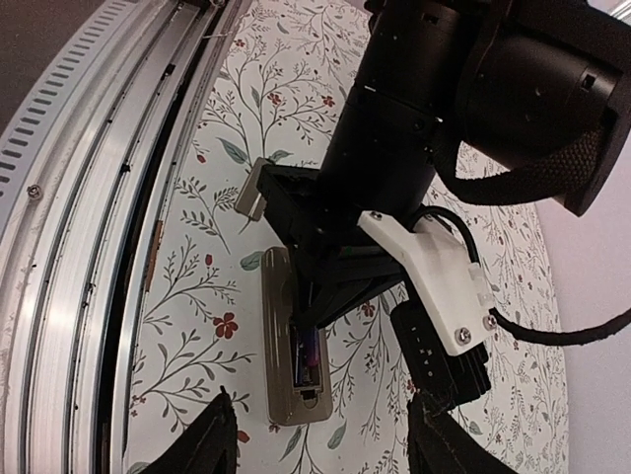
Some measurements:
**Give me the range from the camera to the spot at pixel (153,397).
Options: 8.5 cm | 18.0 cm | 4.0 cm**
18.0 cm

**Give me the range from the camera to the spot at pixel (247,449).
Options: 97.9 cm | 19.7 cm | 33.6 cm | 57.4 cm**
19.7 cm

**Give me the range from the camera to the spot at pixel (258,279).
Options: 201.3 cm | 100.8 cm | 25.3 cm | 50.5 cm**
25.3 cm

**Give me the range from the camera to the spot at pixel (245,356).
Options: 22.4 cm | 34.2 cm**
22.4 cm

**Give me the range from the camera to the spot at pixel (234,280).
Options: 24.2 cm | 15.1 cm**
24.2 cm

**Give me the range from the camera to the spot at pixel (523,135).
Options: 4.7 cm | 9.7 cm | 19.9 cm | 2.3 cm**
9.7 cm

